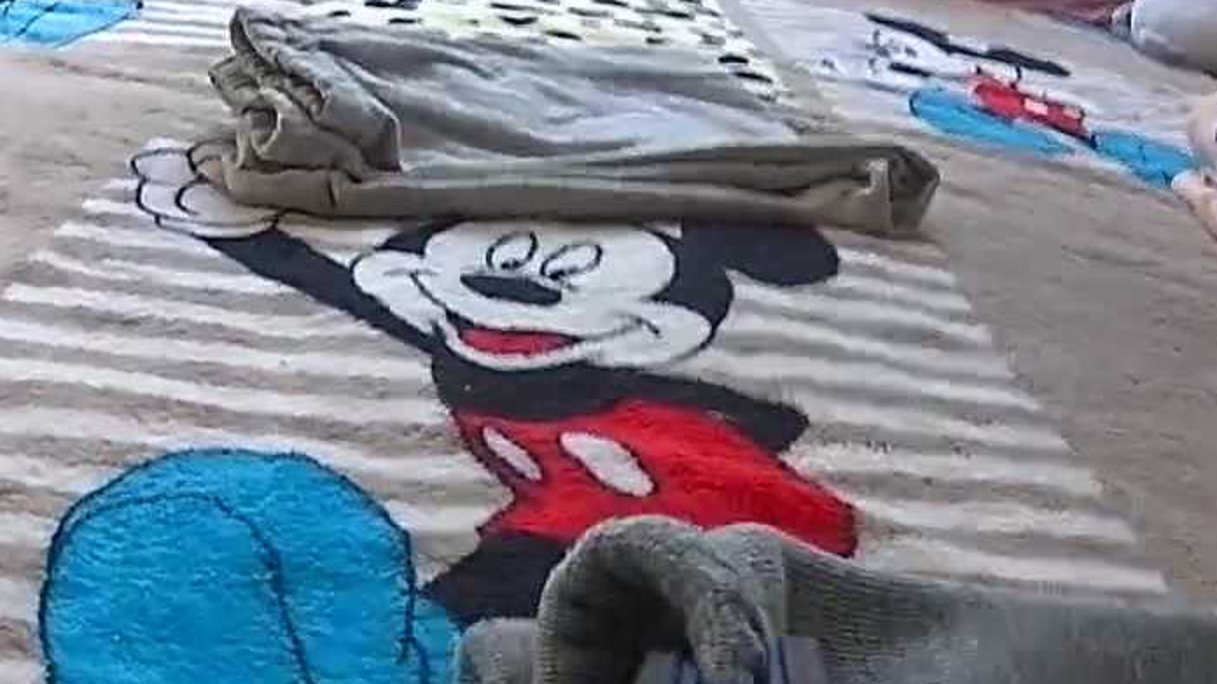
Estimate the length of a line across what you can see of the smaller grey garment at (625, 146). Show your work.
Real size ~ 26.5 cm
Opposite edges: (233, 108), (936, 177)
Size in the image = sqrt((936 - 233)**2 + (177 - 108)**2) = 706 px
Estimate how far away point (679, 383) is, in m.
0.346
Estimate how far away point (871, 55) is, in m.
0.814
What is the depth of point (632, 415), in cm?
32.6
